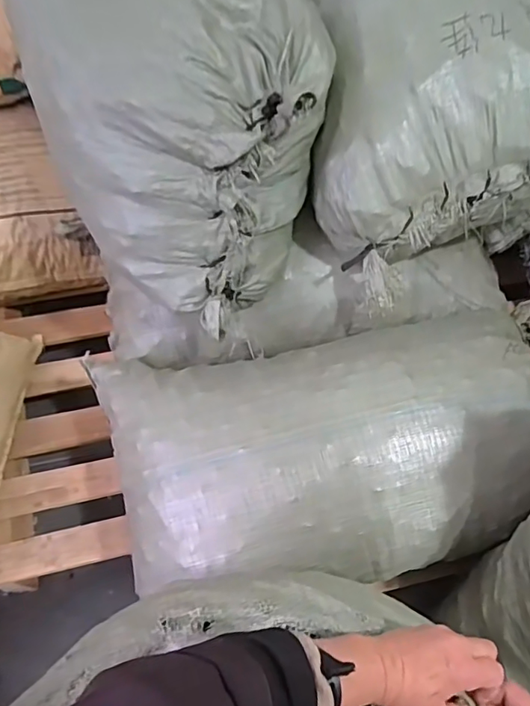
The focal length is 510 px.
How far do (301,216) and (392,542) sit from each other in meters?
0.597

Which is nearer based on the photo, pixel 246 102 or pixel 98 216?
pixel 246 102

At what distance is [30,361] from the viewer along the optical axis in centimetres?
138.2

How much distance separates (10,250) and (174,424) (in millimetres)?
702

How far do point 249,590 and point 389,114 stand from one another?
0.695 metres

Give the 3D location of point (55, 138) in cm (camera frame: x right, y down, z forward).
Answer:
(-30.0, -30.3, 89.1)

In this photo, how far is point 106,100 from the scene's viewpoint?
2.492 ft

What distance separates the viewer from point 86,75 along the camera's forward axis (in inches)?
29.71

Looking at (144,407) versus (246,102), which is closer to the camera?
(246,102)

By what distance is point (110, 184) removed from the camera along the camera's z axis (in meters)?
0.813

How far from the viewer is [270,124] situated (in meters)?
0.755

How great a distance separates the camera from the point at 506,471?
77.2 cm

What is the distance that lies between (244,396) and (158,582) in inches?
12.81

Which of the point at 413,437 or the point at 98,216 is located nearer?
the point at 413,437

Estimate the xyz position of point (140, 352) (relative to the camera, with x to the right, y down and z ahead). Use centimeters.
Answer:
(-23.4, 1.0, 105.7)

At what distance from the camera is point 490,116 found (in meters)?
0.789

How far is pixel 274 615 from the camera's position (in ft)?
1.338

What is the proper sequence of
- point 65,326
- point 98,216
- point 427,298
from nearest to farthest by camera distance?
point 98,216 < point 427,298 < point 65,326

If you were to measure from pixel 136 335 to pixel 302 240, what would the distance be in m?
0.360

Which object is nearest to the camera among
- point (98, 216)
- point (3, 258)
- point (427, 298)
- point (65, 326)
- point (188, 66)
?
point (188, 66)

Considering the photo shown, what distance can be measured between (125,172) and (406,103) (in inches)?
16.14

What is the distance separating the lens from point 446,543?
79.2cm

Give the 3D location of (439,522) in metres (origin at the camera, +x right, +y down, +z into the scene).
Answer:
(0.284, 0.277, 0.771)
